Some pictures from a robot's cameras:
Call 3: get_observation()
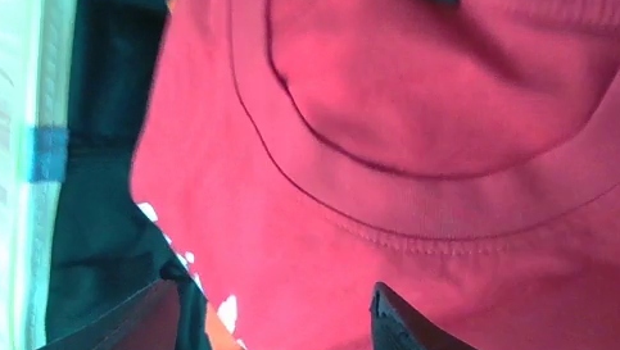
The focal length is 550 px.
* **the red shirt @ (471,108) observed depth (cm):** 17.7
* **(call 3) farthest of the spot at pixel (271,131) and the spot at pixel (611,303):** spot at pixel (271,131)
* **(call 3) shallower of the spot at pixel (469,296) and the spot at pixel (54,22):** spot at pixel (469,296)
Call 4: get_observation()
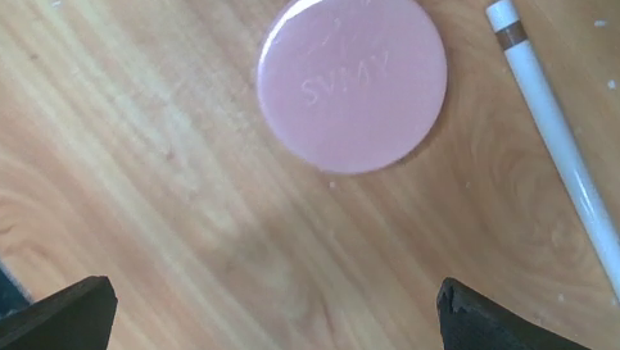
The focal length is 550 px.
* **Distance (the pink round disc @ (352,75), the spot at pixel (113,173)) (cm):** 9.1
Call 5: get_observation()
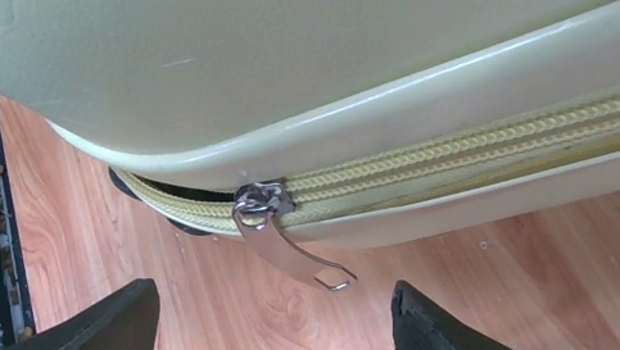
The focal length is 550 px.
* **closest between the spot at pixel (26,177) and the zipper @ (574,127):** zipper @ (574,127)
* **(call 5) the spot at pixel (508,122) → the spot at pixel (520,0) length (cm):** 2.6
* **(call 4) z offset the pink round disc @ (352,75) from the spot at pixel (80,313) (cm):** 3.7
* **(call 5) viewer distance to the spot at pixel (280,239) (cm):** 11.4
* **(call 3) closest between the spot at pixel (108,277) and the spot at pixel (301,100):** spot at pixel (301,100)
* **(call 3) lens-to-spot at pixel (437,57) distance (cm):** 18.1
